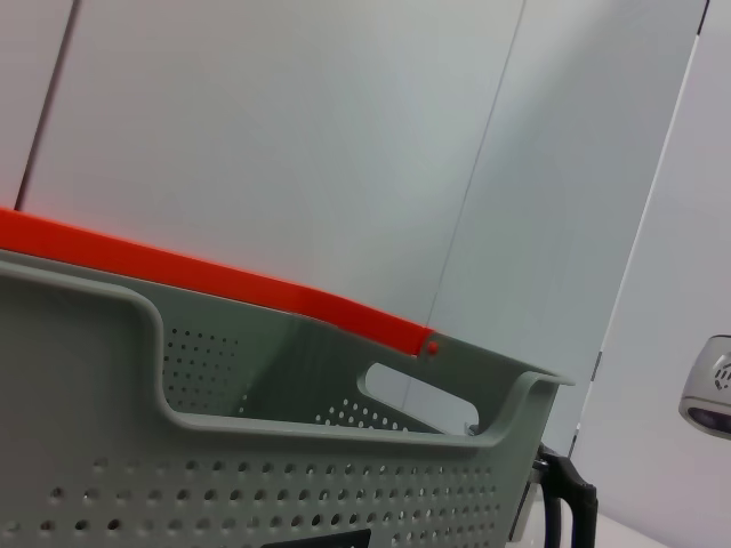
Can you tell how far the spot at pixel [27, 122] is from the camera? approx. 40.8 cm
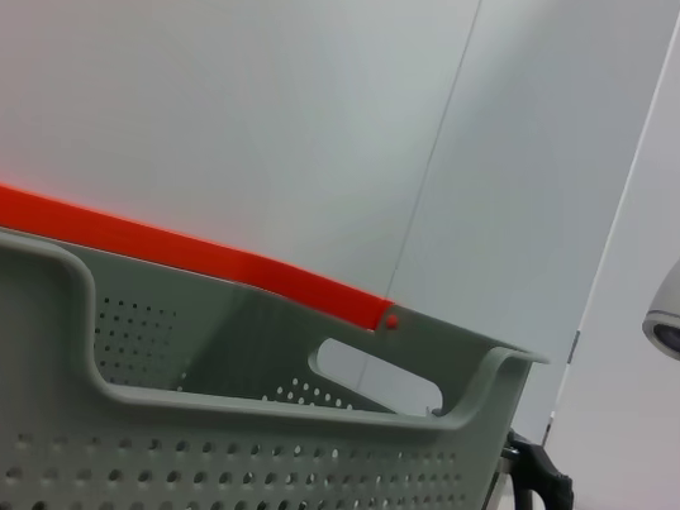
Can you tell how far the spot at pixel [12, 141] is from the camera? approx. 43.4 cm
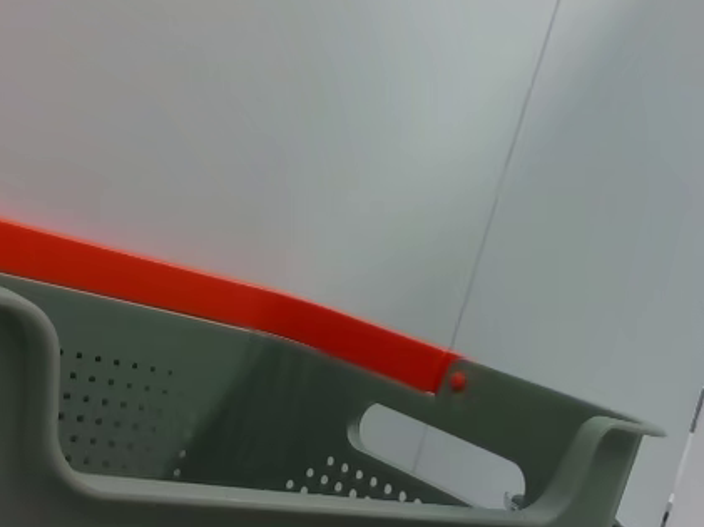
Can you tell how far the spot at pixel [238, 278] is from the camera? approx. 56.0 cm
